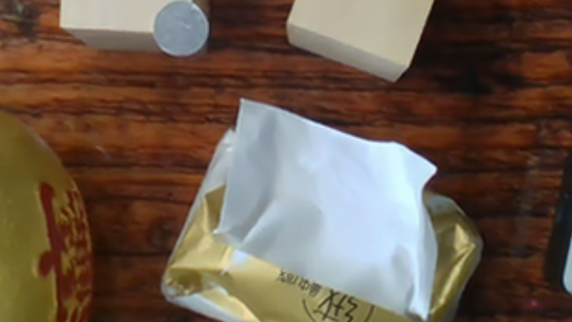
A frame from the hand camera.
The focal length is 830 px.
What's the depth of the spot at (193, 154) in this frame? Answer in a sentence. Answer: The spot at (193, 154) has a depth from the camera of 16.8 inches.
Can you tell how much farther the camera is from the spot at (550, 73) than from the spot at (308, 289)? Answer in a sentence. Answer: With the spot at (308, 289) set to zero depth, the spot at (550, 73) sits at 2.7 inches.
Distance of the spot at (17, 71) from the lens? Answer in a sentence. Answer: Along the camera's viewing axis, the spot at (17, 71) is 16.9 inches out.
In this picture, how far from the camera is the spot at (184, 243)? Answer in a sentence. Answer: The range from the camera to the spot at (184, 243) is 14.8 inches.
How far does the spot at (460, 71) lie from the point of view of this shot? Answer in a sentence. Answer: The picture puts the spot at (460, 71) at a depth of 16.8 inches.
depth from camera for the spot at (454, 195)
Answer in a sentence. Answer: The spot at (454, 195) has a depth from the camera of 16.7 inches.
